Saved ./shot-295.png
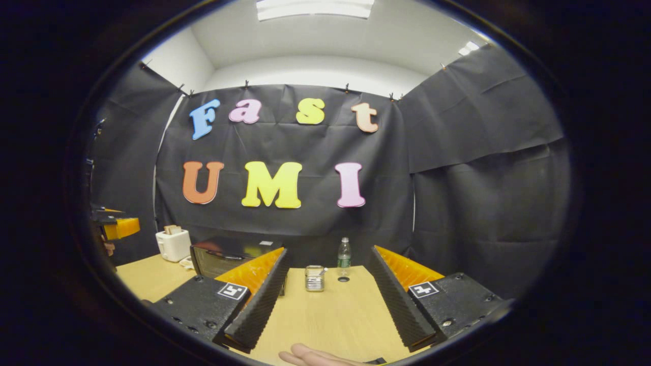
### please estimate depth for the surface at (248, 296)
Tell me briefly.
About 2.5 in from the camera.

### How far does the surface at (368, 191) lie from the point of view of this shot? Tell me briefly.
Somewhere near 38.6 in.

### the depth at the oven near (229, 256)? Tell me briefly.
Approximately 17.4 in.

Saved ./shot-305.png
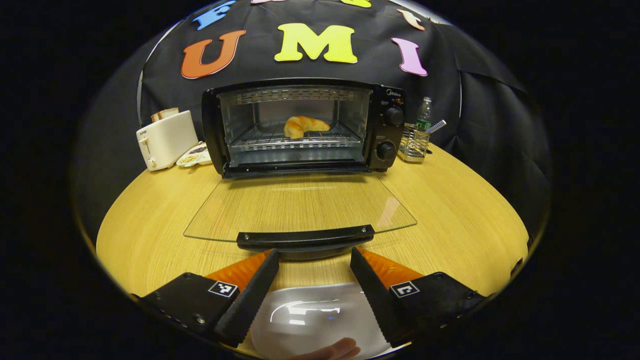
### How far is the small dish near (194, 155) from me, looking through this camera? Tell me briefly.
Somewhere near 13.4 in.

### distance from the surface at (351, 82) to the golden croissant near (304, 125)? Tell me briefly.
Somewhere around 5.0 in.

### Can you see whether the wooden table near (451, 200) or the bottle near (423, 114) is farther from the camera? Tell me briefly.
The bottle lies farther out.

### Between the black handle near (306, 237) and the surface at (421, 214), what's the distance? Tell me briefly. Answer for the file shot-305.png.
About 7.2 in.

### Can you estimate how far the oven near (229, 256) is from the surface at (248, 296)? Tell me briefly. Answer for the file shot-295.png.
I get 20.6 in.

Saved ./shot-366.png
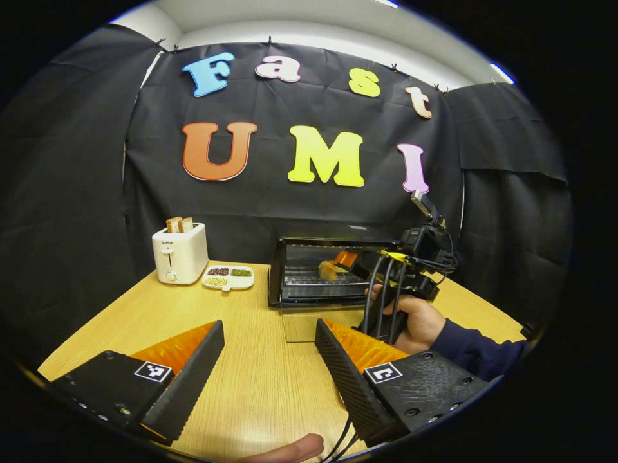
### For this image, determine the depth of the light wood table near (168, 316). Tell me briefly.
Depth: 12.6 in.

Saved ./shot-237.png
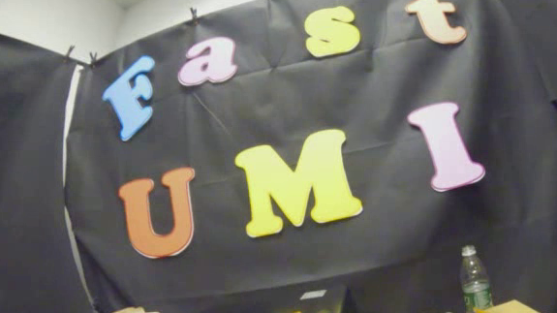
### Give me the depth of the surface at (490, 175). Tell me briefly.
Its depth is about 29.9 in.

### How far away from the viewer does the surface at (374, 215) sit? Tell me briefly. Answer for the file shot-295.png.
Roughly 37.6 in from the viewpoint.

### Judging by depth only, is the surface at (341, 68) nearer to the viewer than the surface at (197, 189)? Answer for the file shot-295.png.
nope

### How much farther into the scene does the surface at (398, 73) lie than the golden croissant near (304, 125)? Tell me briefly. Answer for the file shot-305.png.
The surface at (398, 73) sits 8.3 in further back.

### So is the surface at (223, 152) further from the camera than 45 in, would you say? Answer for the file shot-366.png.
nope

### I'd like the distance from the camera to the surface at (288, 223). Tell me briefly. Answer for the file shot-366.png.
Approximately 32.5 in.

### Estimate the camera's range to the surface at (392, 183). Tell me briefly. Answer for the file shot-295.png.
The depth is 39.2 in.

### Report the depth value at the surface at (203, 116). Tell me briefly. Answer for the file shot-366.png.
Close to 25.2 in.

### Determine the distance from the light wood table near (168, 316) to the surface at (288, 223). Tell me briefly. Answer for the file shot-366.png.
Straight line: 23.4 in.

